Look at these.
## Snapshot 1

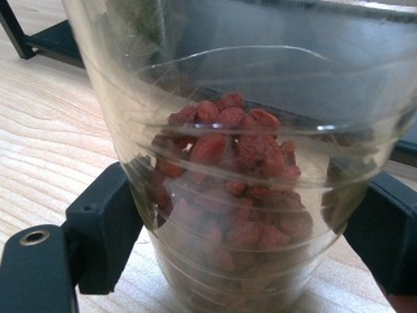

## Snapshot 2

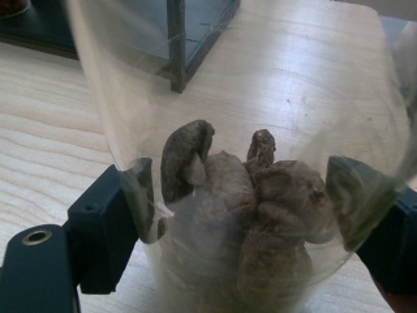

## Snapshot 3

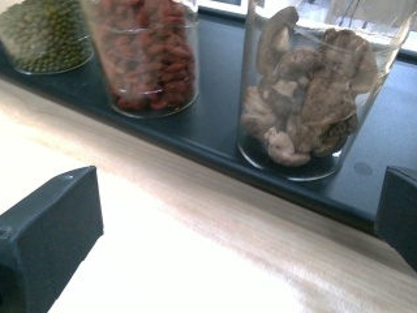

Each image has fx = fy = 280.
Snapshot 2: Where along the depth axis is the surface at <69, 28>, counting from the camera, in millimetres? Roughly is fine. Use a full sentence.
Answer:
The surface at <69, 28> sits 244 mm from the camera.
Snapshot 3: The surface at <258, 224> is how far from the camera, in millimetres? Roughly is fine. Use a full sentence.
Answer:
The surface at <258, 224> has a depth from the camera of 139 mm.
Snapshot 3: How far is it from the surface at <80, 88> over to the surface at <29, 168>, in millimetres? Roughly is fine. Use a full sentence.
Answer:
As the crow flies, the surface at <80, 88> to the surface at <29, 168> is 70 mm.
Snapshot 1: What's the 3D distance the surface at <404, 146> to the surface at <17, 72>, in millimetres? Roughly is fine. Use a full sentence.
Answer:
The actual distance between the surface at <404, 146> and the surface at <17, 72> is close to 298 mm.
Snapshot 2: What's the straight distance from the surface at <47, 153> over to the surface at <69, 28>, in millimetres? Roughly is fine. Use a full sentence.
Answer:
The estimated distance from the surface at <69, 28> to the surface at <47, 153> is 136 mm.
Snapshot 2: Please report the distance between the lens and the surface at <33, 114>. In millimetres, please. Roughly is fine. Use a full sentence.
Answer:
In camera coordinates, the surface at <33, 114> has a depth of 188 mm.
